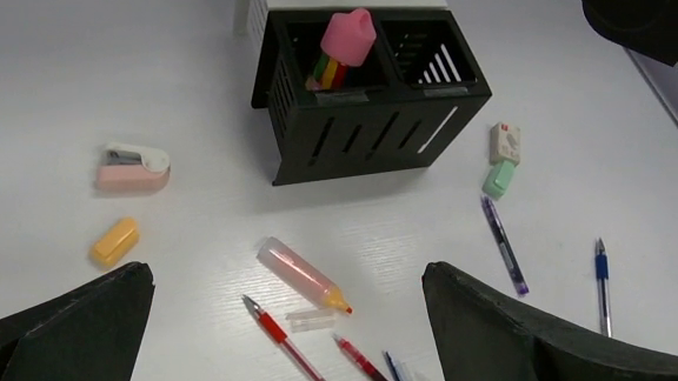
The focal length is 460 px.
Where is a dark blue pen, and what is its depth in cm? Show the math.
Pixel: (503, 244)
Edges: (483, 194), (524, 295)
Apparent span = sqrt((524 - 483)**2 + (295 - 194)**2) = 109 px
True span ~ 12.1 cm
Distance from the camera = focal length * true span / apparent span = 460 * 12.1 / 109 = 51.1 cm
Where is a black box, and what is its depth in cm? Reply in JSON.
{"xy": [372, 120], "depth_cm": 40.6}
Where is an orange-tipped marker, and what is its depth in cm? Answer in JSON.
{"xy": [301, 272], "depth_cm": 43.2}
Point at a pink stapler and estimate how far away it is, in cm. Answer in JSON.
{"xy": [133, 167], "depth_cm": 42.3}
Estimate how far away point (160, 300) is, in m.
0.400
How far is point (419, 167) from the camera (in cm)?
52.6
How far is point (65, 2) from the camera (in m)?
0.516
